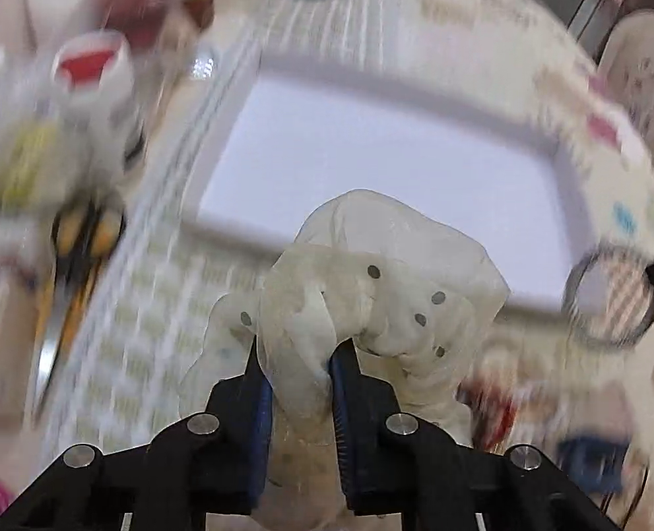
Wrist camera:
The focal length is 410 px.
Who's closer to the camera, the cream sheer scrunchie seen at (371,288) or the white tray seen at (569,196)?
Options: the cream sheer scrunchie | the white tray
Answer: the cream sheer scrunchie
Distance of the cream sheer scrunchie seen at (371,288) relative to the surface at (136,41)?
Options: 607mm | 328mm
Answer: 328mm
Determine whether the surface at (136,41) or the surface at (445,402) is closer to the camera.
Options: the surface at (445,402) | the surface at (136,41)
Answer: the surface at (445,402)
